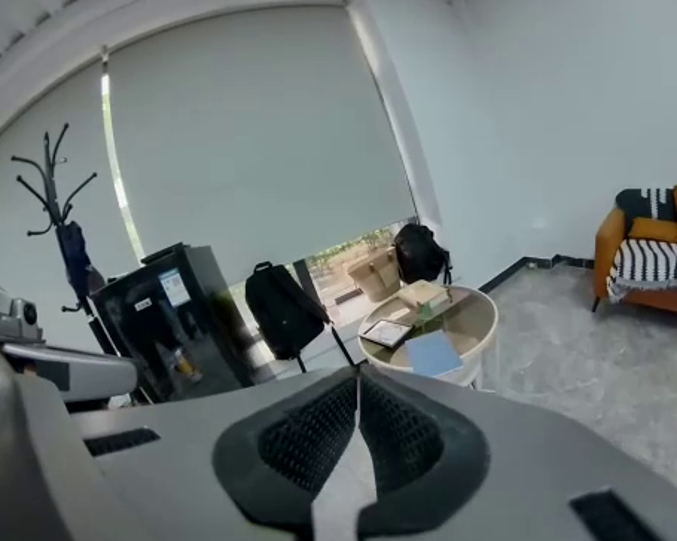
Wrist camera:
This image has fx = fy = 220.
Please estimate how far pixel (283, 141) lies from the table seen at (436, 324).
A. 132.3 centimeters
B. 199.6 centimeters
A. 132.3 centimeters
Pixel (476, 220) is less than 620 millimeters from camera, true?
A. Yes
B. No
B. No
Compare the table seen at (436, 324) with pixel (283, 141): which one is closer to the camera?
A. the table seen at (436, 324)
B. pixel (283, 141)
A. the table seen at (436, 324)
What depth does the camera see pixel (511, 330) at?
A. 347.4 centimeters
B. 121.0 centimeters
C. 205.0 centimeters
B. 121.0 centimeters
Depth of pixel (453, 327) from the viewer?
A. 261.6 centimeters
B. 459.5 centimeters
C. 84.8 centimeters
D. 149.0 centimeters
C. 84.8 centimeters
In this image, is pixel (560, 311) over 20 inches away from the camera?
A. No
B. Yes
B. Yes
